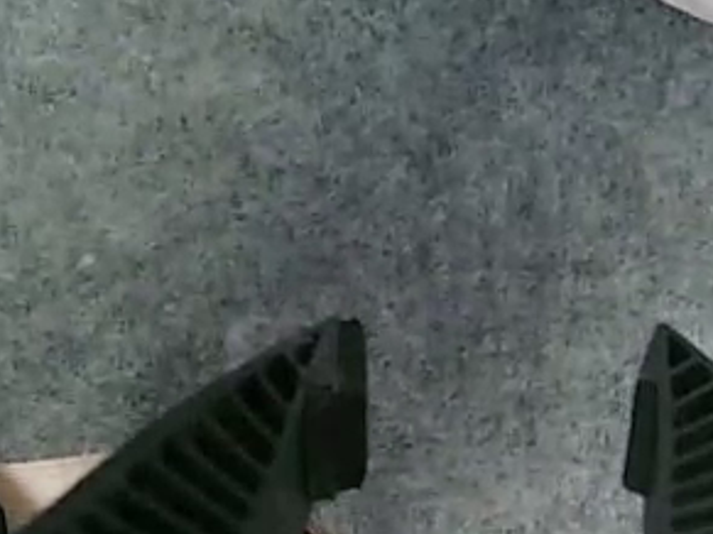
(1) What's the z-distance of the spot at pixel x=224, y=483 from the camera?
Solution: The depth is 4.2 inches.
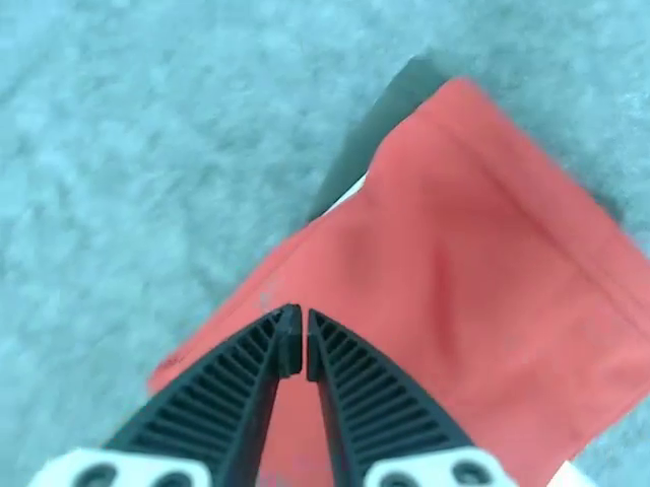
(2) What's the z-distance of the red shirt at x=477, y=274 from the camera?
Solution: The depth is 8.9 inches.
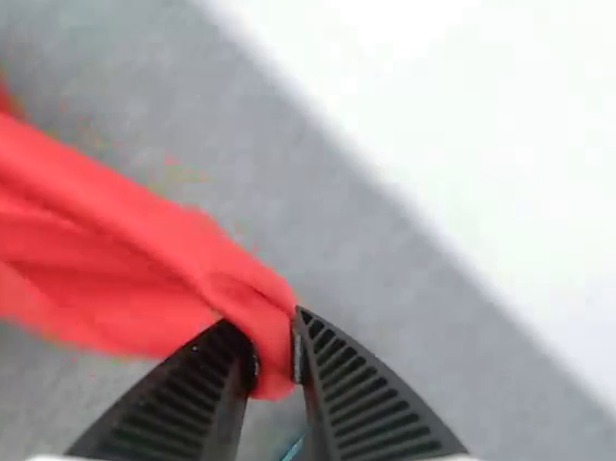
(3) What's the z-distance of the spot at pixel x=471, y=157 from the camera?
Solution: The depth is 18.9 inches.
